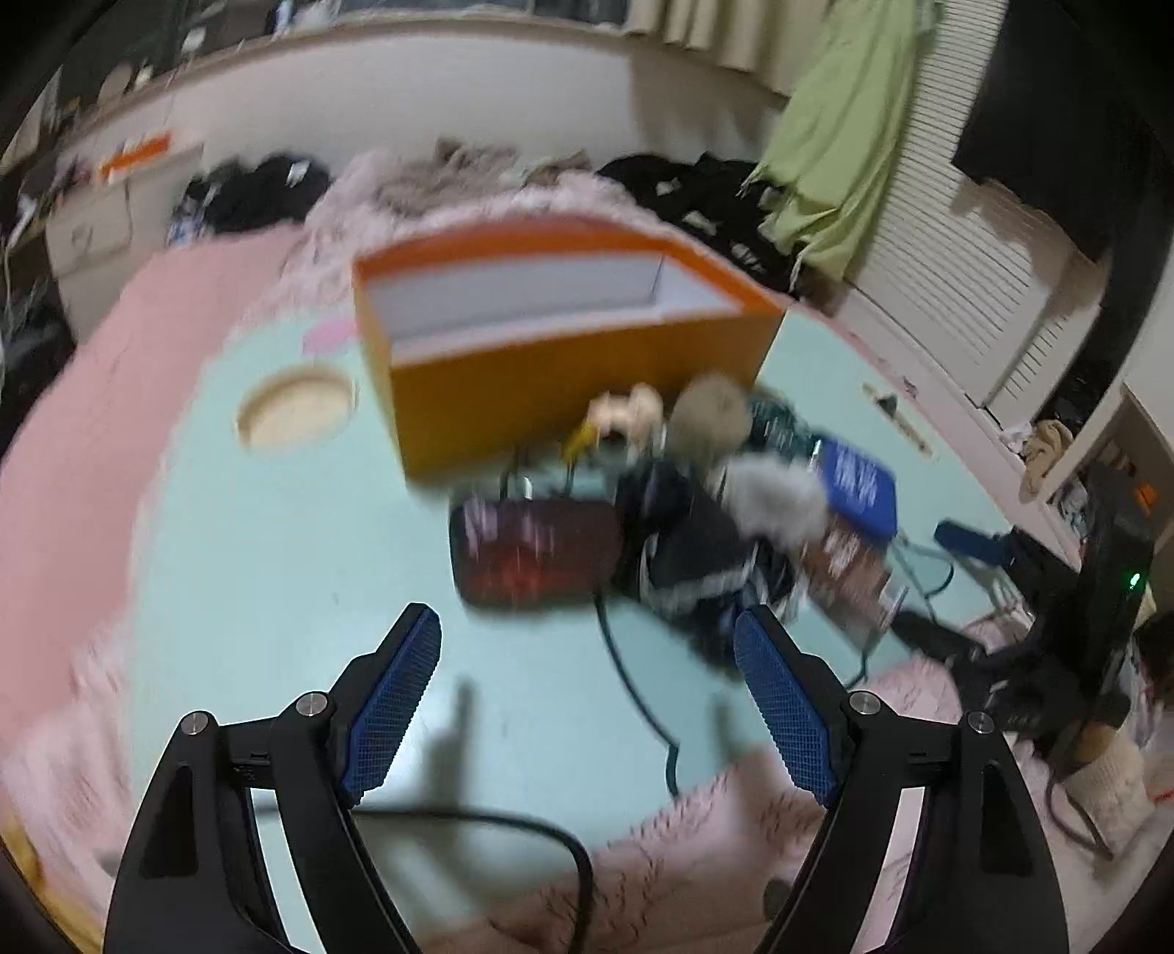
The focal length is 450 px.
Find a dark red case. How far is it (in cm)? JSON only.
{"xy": [533, 547], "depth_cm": 14.2}
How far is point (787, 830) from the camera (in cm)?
10.6
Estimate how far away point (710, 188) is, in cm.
105.7
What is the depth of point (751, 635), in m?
0.101
